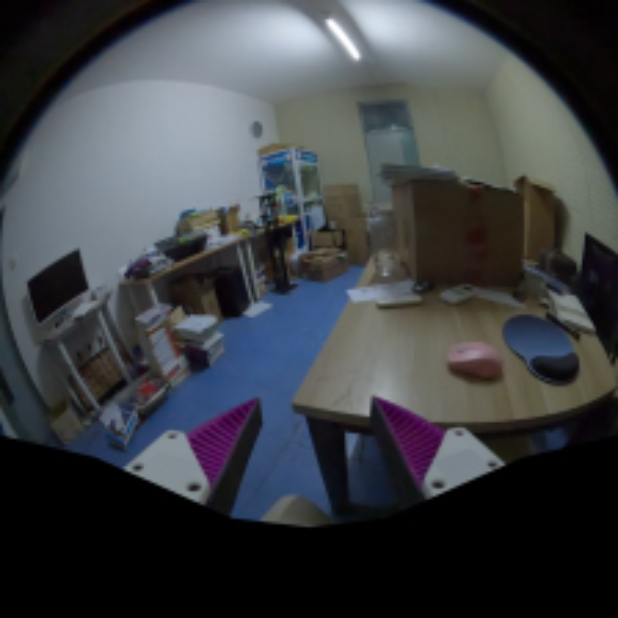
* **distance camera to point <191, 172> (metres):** 2.17
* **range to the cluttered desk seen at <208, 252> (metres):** 1.95
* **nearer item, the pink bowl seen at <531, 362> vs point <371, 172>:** Pink bowl not visible
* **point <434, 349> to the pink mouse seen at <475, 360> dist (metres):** 0.10
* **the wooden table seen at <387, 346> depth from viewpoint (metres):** 0.44
